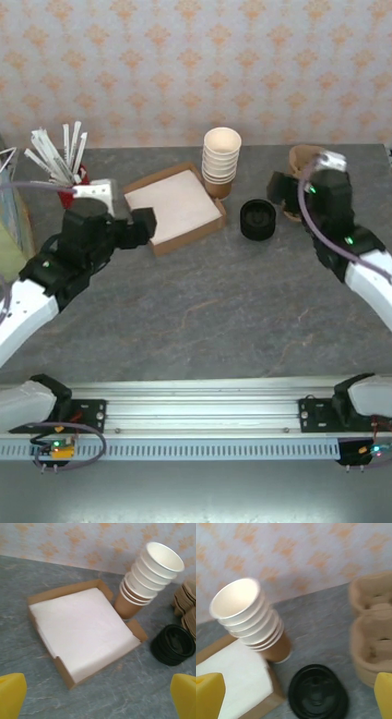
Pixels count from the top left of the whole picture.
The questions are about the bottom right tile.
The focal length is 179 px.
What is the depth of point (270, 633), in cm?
32.7
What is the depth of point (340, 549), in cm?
44.3
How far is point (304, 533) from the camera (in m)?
0.41
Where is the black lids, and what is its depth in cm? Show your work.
Location: (318, 694)
Opposite edges: (287, 694), (346, 694)
Span in the image = 346 - 287 = 59 px
Actual span ≈ 9.8 cm
Distance = focal length · actual span / span in the image = 179 · 9.8 / 59 = 29.7 cm
